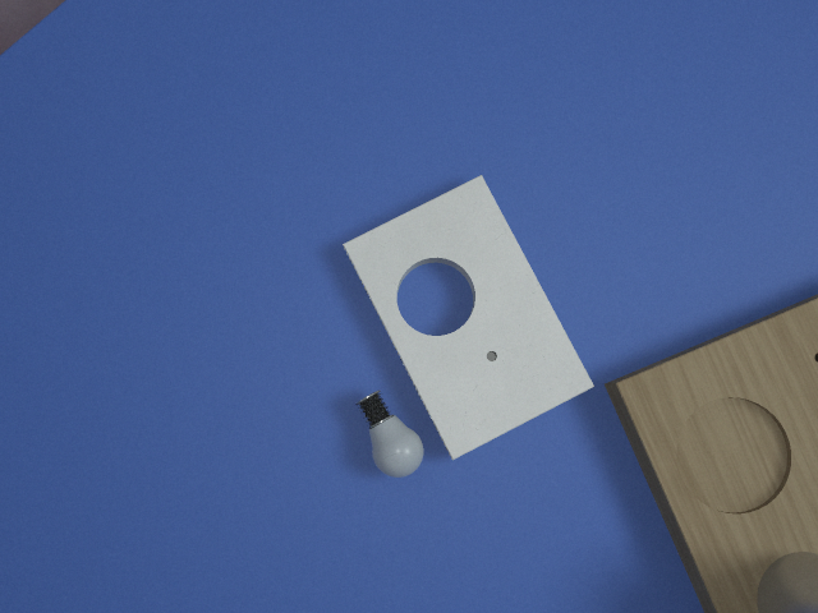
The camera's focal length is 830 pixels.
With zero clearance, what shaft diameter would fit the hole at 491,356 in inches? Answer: Around 0.2 inches
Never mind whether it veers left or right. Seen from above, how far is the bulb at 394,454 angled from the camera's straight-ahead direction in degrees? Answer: Around 30°
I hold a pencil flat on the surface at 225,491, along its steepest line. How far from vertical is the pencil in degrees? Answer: Around 90°
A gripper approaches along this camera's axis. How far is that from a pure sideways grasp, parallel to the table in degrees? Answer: Around 84°
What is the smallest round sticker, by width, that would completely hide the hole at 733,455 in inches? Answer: Around 2.0 inches
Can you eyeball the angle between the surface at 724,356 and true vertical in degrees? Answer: Around 90°
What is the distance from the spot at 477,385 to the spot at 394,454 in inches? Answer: Around 2.0 inches
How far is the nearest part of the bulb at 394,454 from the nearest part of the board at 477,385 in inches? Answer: Around 0.3 inches
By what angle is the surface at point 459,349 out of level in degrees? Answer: Around 0°
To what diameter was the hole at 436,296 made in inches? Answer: Around 1.5 inches
